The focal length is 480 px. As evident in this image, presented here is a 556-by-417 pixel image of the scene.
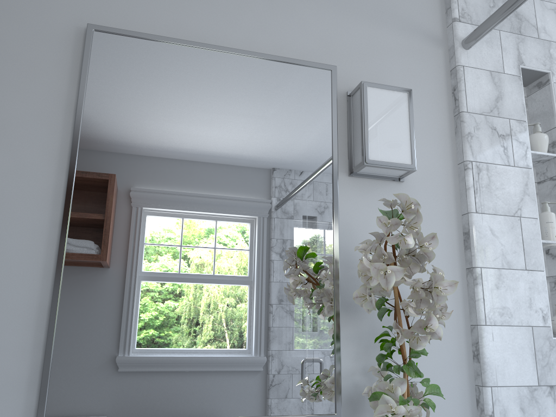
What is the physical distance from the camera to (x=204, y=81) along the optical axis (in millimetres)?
1300

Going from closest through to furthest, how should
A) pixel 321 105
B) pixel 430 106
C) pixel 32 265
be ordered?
pixel 32 265
pixel 321 105
pixel 430 106

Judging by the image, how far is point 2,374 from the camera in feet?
3.41

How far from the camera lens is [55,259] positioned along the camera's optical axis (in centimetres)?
112

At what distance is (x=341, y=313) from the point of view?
1281 mm

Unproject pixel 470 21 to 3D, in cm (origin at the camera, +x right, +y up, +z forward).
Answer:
(64, 62, 160)

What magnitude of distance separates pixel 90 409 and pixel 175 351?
0.69 feet

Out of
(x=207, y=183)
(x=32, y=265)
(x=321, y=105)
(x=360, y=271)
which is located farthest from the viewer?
(x=321, y=105)

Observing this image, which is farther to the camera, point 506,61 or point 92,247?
point 506,61

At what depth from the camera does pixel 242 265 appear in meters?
1.21

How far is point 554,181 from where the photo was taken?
4456 millimetres

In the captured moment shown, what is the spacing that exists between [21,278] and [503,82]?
517cm

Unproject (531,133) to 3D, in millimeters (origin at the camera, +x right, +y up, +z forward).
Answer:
(2550, 750, 4838)

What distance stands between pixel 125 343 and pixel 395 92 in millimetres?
986

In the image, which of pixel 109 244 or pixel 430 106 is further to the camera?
pixel 430 106

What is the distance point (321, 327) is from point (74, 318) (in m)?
0.59

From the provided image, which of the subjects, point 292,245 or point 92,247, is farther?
point 292,245

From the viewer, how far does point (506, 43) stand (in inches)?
203

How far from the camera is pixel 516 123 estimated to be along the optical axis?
4842 mm

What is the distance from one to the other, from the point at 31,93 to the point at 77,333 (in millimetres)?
600

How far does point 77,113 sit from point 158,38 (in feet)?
0.99

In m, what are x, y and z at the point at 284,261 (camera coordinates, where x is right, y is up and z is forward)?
(0.02, -0.14, 1.24)

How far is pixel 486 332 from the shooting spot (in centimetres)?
134
